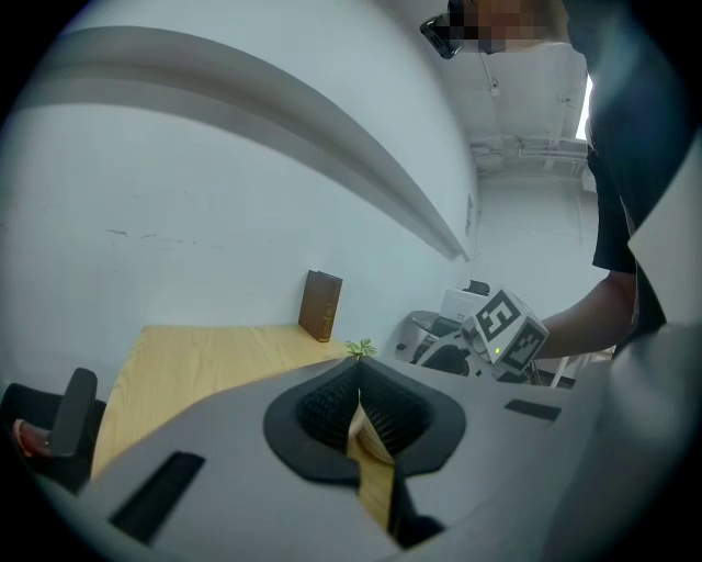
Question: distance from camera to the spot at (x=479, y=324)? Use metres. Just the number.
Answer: 0.18

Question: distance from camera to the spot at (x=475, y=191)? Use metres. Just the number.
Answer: 2.05

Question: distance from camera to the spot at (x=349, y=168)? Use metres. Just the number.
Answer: 0.66

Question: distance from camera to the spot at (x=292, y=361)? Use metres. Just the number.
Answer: 0.39

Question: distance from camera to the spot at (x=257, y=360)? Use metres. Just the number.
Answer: 0.35

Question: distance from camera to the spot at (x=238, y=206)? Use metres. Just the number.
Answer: 0.41

